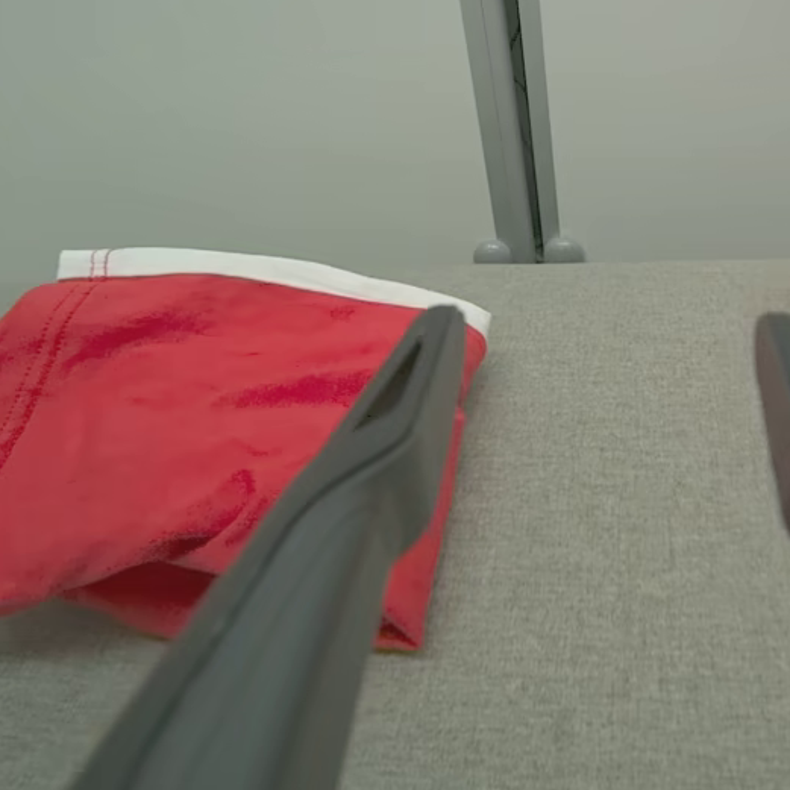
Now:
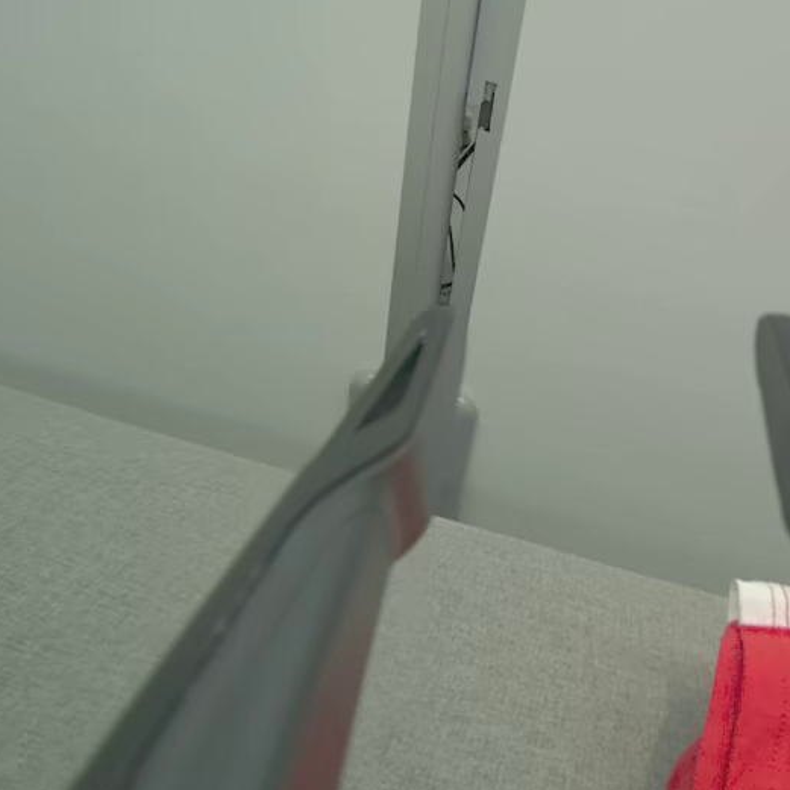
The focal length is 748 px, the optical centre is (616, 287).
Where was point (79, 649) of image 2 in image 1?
hidden
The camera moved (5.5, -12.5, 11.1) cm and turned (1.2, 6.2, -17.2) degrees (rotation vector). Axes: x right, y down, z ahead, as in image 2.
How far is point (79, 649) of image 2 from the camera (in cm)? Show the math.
In image 1: hidden, so can't triangulate
Depth ≈ 24.5 cm
